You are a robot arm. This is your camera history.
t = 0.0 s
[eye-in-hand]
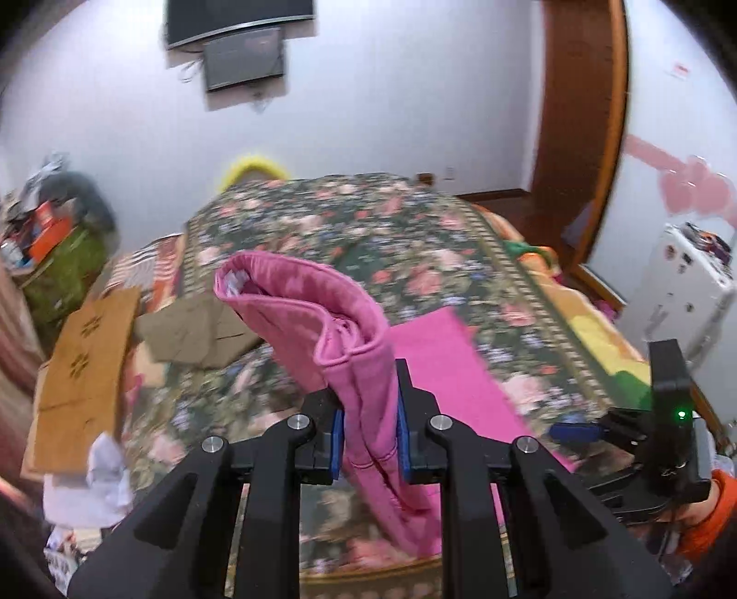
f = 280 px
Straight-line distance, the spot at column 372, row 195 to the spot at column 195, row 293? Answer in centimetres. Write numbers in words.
Forty-nine centimetres
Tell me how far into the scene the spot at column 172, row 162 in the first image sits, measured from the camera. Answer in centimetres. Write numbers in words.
One hundred eight centimetres
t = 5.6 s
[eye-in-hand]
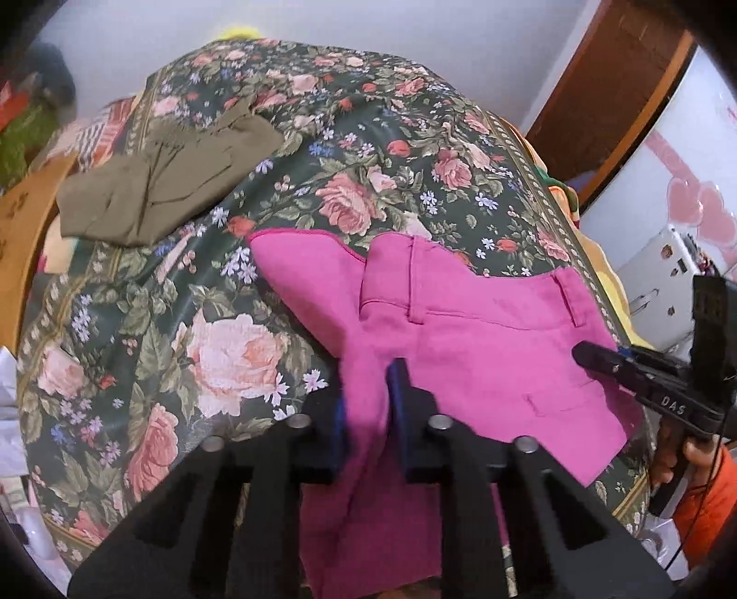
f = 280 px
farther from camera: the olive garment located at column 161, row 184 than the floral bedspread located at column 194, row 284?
Yes
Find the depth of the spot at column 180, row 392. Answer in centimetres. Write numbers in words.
Eleven centimetres
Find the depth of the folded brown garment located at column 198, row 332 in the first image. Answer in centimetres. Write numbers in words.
Forty-five centimetres
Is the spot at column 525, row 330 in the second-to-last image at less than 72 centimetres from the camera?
Yes
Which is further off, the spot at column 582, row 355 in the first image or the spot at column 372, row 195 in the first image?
The spot at column 372, row 195 in the first image
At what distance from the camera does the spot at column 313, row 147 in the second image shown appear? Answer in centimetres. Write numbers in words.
Twenty-five centimetres
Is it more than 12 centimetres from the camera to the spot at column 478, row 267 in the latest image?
Yes
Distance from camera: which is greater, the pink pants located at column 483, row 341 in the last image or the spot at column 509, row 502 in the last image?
The pink pants located at column 483, row 341 in the last image
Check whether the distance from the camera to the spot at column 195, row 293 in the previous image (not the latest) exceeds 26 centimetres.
Yes
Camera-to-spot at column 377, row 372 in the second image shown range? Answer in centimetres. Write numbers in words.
Ten centimetres
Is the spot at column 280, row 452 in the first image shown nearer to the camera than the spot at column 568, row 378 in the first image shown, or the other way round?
The spot at column 280, row 452 in the first image shown
